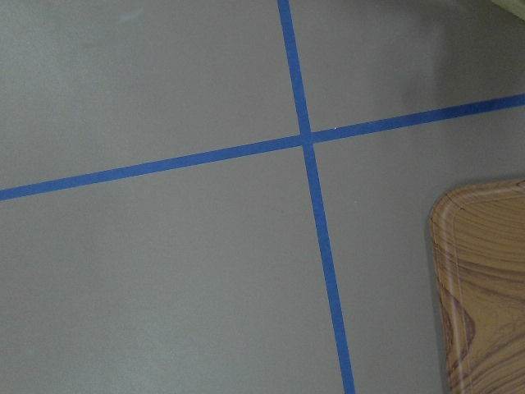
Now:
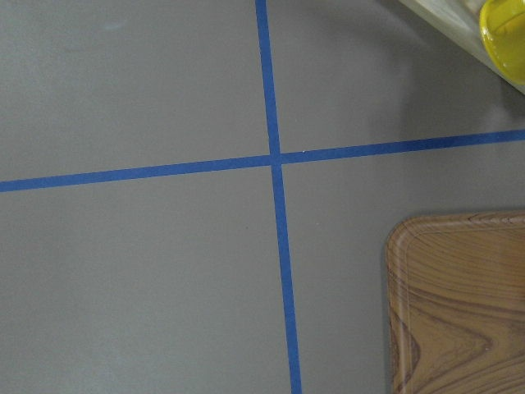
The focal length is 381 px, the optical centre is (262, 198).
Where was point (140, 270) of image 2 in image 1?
[177, 263]
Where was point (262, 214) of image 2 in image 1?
[297, 197]
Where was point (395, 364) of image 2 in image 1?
[449, 342]
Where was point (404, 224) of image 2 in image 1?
[447, 195]
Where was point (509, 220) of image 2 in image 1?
out of view
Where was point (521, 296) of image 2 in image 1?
out of view
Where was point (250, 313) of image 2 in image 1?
[293, 299]
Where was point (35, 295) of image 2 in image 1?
[75, 296]
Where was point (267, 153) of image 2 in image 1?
[297, 133]
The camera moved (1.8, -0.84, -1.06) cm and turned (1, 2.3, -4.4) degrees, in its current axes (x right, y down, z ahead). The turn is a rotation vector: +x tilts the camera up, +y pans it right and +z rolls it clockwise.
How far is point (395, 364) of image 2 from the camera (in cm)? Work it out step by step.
Match in image 1: (449, 342)
Lens distortion: small
With the camera's turn undone = (449, 342) rotated by (-1, -2.3, 4.4) degrees = (420, 360)
Shift in x = 420 - 395 = 25 px
Pixels from centre = 420 - 262 = 158 px
Depth = (focal length * move right - pixels from centre * move ahead) / shift = (381 * 1.8 - 158 * (-1.06)) / 25 = (685.8 - (-167.48)) / 25 = 853.28 / 25 = 34.1 cm
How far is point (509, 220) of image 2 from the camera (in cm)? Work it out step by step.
Match in image 1: out of view, so can't triangulate
Depth by eye ~ 33.9 cm
